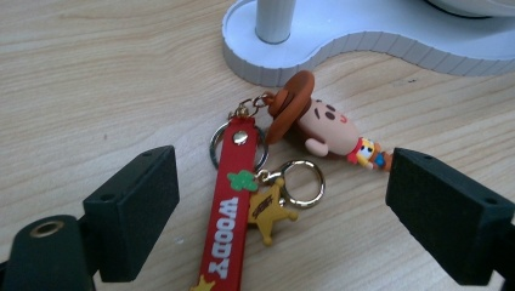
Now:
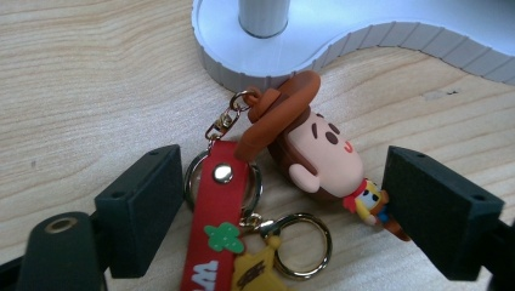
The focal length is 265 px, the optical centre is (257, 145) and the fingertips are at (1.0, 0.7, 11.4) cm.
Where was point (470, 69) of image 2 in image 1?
[423, 65]
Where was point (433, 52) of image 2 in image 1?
[395, 53]
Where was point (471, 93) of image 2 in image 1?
[426, 81]
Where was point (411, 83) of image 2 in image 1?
[381, 75]
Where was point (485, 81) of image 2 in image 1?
[435, 73]
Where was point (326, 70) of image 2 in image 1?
[319, 68]
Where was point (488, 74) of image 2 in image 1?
[436, 67]
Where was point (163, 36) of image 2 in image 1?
[197, 47]
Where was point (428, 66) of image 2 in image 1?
[392, 63]
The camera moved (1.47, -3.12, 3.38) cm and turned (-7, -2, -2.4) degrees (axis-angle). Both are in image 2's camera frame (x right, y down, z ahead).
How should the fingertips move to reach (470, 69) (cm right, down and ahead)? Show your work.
Match in image 1: (423, 65)
Lens distortion: small
With the camera's turn undone = (423, 65) rotated by (7, 2, 2.4) degrees = (448, 34)
Disparity in y = 34 - 69 = -35 px
Pixels from centre = 34 - 145 = -111 px
Depth = (focal length * move down - pixels from centre * move ahead) / disparity = (265 * (-3.12) - (-111) * 3.38) / (-35) = (-826.8 - (-375.18)) / (-35) = -451.62 / (-35) = 12.9 cm
Right of the camera ~ 10.5 cm
Down from the camera ~ -3.8 cm
From the fingertips = (right, down, depth) - fingertips = (10.5, -3.8, 12.9) - (1.0, 0.7, 11.4) = (9.5, -4.5, 1.5) cm
Between the fingers? no
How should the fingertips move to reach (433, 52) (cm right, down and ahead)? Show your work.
Match in image 1: (395, 53)
Lens distortion: small
With the camera's turn undone = (395, 53) rotated by (7, 2, 2.4) degrees = (419, 19)
Disparity in y = 19 - 52 = -33 px
Pixels from centre = 19 - 145 = -126 px
Depth = (focal length * move down - pixels from centre * move ahead) / disparity = (265 * (-3.12) - (-126) * 3.38) / (-33) = (-826.8 - (-425.88)) / (-33) = -400.92 / (-33) = 12.1 cm
Right of the camera ~ 8.1 cm
Down from the camera ~ -4.4 cm
From the fingertips = (right, down, depth) - fingertips = (8.1, -4.4, 12.1) - (1.0, 0.7, 11.4) = (7.1, -5.1, 0.7) cm
Between the fingers? no
